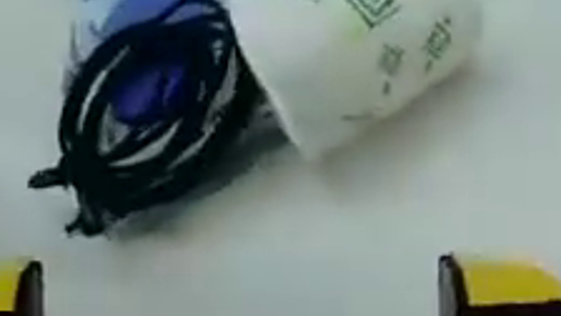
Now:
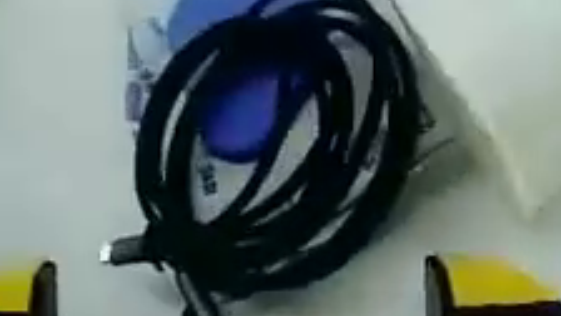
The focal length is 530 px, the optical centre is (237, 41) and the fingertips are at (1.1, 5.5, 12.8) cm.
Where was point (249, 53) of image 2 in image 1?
[152, 51]
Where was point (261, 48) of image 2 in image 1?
[164, 49]
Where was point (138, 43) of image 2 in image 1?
[79, 40]
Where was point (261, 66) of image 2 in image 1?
[159, 60]
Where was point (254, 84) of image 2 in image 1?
[151, 72]
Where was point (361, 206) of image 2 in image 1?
[203, 153]
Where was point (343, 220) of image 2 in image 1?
[190, 159]
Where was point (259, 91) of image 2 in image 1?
[154, 77]
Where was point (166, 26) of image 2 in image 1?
[100, 28]
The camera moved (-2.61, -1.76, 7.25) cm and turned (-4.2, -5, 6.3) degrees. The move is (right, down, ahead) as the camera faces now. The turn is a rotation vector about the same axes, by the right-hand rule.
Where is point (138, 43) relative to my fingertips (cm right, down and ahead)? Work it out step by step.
Match in image 1: (79, 40)
Lens distortion: small
Without the rotation = (79, 40) rotated by (4.2, 5, -6.3) degrees = (127, 16)
Parallax in y = 16 - 43 = -27 px
Pixels from centre = 16 - 41 = -25 px
Depth = (focal length * move down - pixels from centre * move ahead) / parallax = (530 * (-1.76) - (-25) * 7.25) / (-27) = (-932.8 - (-181.25)) / (-27) = -751.55 / (-27) = 27.8 cm
Right of the camera = (x - centre x) * depth / focal length = (138 - 237) * 27.8 / 530 = -5.2 cm
Down from the camera = (y - centre y) * depth / focal length = (43 - 41) * 27.8 / 530 = 0.1 cm
Offset = (right, down, depth) - fingertips = (-5.2, 0.1, 27.8) - (1.1, 5.5, 12.8) = (-6.3, -5.4, 15.0) cm
Between the fingers? no
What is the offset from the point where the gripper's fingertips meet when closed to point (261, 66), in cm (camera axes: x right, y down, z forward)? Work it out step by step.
Match in image 1: (159, 60)
Lens distortion: small
Without the rotation = (159, 60) rotated by (4.2, 5, -6.3) degrees = (206, 27)
Parallax in x = 206 - 261 = -55 px
Pixels from centre = 206 - 237 = -31 px
Depth = (focal length * move right - pixels from centre * move ahead) / parallax = (530 * (-2.61) - (-31) * 7.25) / (-55) = (-1383.3 - (-224.75)) / (-55) = -1158.55 / (-55) = 21.1 cm
Right of the camera = (x - centre x) * depth / focal length = (261 - 237) * 21.1 / 530 = 1.0 cm
Down from the camera = (y - centre y) * depth / focal length = (66 - 41) * 21.1 / 530 = 1.0 cm
Offset = (right, down, depth) - fingertips = (1.0, 1.0, 21.1) - (1.1, 5.5, 12.8) = (-0.1, -4.5, 8.3) cm
Between the fingers? no
